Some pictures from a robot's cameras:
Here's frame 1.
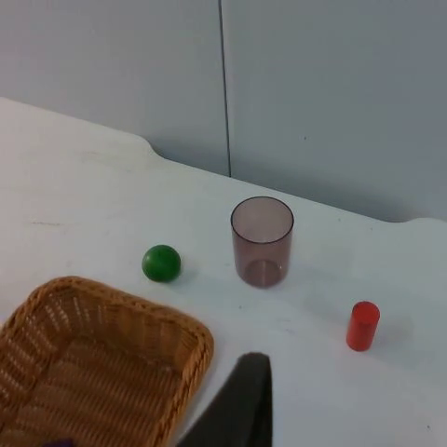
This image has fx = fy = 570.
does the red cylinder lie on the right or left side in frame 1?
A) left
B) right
B
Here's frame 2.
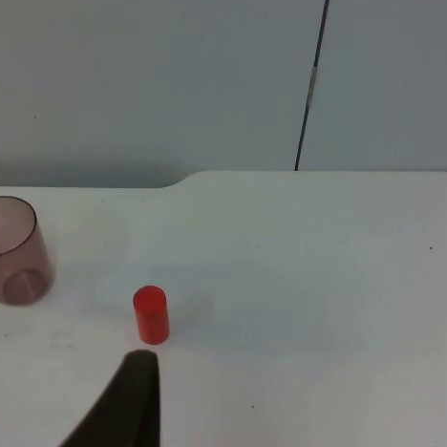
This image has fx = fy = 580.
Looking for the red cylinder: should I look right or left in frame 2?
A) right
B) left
B
